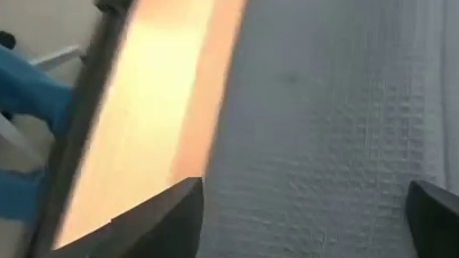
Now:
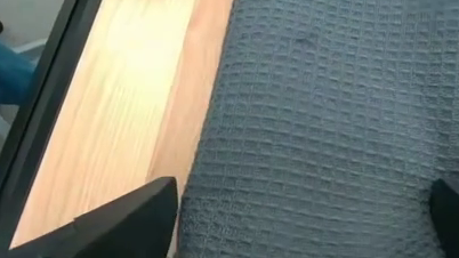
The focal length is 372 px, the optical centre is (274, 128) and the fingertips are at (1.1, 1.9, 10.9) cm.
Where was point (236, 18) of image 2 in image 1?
[237, 55]
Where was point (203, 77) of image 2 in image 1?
[212, 99]
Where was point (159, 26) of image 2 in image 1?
[175, 55]
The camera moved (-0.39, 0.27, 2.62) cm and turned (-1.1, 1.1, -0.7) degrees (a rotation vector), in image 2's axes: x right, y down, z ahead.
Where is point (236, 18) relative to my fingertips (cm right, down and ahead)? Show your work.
In image 1: (237, 55)
Lens distortion: small
With the camera's turn undone = (237, 55) rotated by (1.1, -1.1, 0.7) degrees = (231, 47)
Parallax in y = 47 - 18 = 29 px
Pixels from centre = 47 - 128 = -81 px
Depth = (focal length * move down - pixels from centre * move ahead) / parallax = (372 * 0.27 - (-81) * 2.62) / 29 = (100.44 - (-212.22)) / 29 = 312.66 / 29 = 10.8 cm
Right of the camera = (x - centre x) * depth / focal length = (236 - 274) * 10.8 / 372 = -1.1 cm
Down from the camera = (y - centre y) * depth / focal length = (18 - 128) * 10.8 / 372 = -3.2 cm
Offset = (right, down, depth) - fingertips = (-1.1, -3.2, 10.8) - (1.1, 1.9, 10.9) = (-2.2, -5.1, -0.1) cm
Between the fingers? no
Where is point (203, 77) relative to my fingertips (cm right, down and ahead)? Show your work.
In image 1: (212, 99)
Lens distortion: small
With the camera's turn undone = (212, 99) rotated by (1.1, -1.1, 0.7) degrees = (205, 91)
Parallax in y = 91 - 77 = 14 px
Pixels from centre = 91 - 128 = -37 px
Depth = (focal length * move down - pixels from centre * move ahead) / parallax = (372 * 0.27 - (-37) * 2.62) / 14 = (100.44 - (-96.94)) / 14 = 197.38 / 14 = 14.1 cm
Right of the camera = (x - centre x) * depth / focal length = (203 - 274) * 14.1 / 372 = -2.7 cm
Down from the camera = (y - centre y) * depth / focal length = (77 - 128) * 14.1 / 372 = -1.9 cm
Offset = (right, down, depth) - fingertips = (-2.7, -1.9, 14.1) - (1.1, 1.9, 10.9) = (-3.8, -3.8, 3.2) cm
Between the fingers? no
